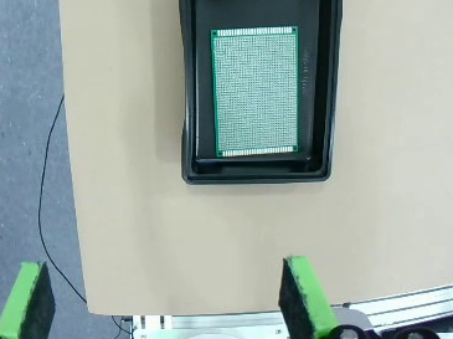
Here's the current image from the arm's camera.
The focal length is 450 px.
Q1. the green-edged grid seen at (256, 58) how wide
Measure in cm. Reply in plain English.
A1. Close to 8 cm.

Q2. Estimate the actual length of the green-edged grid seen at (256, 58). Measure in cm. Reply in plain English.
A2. That's around 12 cm.

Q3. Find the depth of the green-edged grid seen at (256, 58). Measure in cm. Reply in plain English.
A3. It's roughly 40 cm from the lens.

